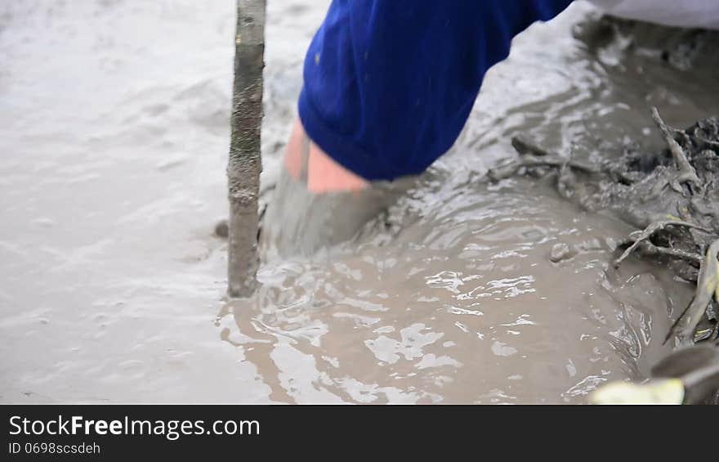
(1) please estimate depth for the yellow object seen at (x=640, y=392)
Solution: That's 1.009 m.
